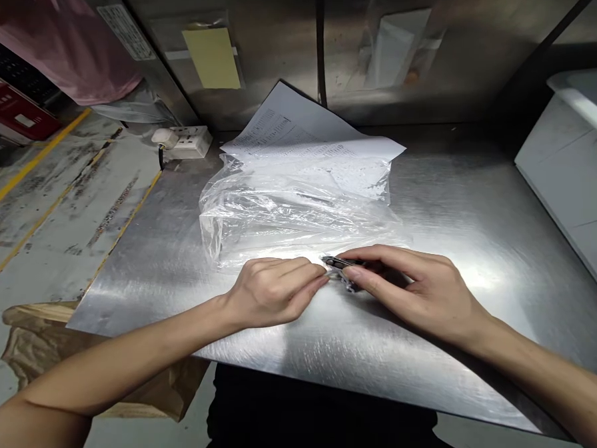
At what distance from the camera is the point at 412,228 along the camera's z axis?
31.7 cm

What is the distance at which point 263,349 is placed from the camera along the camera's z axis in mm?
248

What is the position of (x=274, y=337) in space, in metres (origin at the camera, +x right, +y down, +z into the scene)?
(-0.030, 0.184, 0.253)

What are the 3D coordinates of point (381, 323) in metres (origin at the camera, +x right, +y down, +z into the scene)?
(0.095, 0.155, 0.259)

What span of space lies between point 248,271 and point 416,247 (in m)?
0.231

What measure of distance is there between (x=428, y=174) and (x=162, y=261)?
476mm

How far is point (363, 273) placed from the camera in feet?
0.700

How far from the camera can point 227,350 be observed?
0.817 feet

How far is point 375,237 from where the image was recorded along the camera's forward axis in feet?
0.985

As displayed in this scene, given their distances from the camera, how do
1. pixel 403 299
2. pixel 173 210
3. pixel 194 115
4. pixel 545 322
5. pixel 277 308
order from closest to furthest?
pixel 403 299, pixel 277 308, pixel 545 322, pixel 173 210, pixel 194 115

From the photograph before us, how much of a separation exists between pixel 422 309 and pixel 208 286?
26.1 centimetres

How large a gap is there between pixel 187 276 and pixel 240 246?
0.100m

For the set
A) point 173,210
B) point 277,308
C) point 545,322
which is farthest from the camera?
point 173,210

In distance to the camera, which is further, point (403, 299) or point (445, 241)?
point (445, 241)

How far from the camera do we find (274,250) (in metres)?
0.308

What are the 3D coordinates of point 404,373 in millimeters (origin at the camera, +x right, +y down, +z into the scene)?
(110, 209, 236)

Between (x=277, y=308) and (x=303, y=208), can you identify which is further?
(x=303, y=208)

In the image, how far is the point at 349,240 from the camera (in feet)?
0.995

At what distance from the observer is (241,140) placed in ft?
1.444

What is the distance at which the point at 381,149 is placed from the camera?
0.393 meters

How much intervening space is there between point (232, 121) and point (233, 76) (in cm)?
13.5

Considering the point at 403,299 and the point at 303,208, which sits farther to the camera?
the point at 303,208

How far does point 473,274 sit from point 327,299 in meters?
0.186
